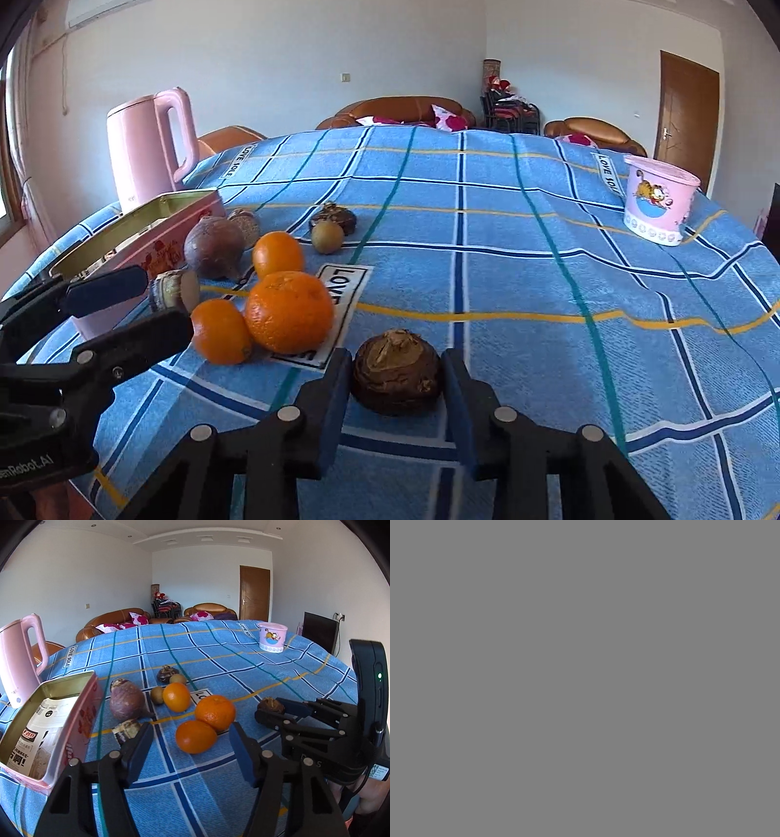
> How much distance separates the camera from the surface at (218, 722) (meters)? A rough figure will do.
~0.15 m
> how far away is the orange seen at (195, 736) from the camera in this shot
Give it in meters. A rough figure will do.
~0.13 m
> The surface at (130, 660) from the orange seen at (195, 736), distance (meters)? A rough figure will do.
~0.28 m
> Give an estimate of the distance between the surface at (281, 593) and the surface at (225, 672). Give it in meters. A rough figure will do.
~4.09 m
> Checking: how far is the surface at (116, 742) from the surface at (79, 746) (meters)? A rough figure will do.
~0.05 m
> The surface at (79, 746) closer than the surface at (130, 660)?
yes
